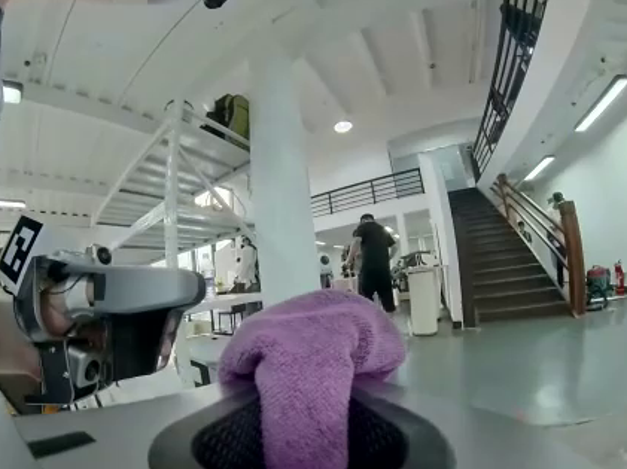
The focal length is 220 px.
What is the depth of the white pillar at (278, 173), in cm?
117.3
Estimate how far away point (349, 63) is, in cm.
453.0
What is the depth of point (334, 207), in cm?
729.6
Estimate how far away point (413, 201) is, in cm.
596.4
